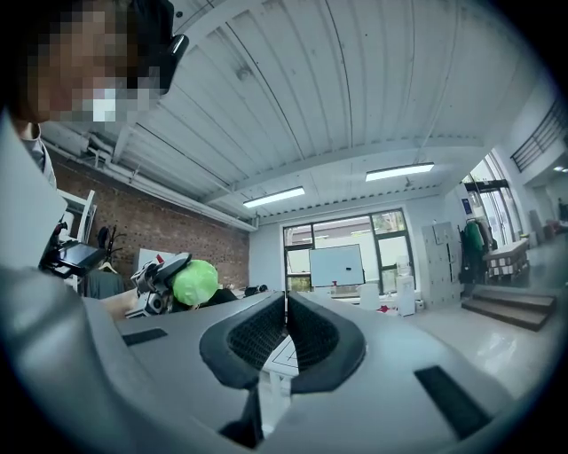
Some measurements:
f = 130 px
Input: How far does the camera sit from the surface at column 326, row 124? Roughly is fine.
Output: 132 cm
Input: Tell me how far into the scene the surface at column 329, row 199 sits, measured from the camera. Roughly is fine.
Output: 319 cm
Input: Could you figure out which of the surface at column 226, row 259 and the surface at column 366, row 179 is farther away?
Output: The surface at column 226, row 259
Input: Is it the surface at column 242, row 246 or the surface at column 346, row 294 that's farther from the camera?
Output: The surface at column 242, row 246
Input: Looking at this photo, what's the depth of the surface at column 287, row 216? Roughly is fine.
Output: 385 cm
